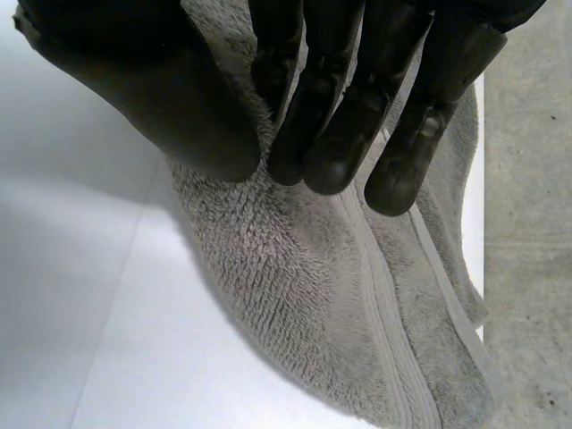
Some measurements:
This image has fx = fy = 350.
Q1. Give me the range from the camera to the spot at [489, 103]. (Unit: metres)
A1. 0.641 metres

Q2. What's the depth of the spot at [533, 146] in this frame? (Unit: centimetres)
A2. 56.7 centimetres

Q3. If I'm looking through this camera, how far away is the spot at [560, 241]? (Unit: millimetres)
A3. 498 millimetres

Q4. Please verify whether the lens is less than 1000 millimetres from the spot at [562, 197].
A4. yes

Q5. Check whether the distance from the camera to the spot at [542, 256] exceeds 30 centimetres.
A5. yes

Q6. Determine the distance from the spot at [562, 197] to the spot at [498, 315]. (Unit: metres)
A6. 0.199 metres

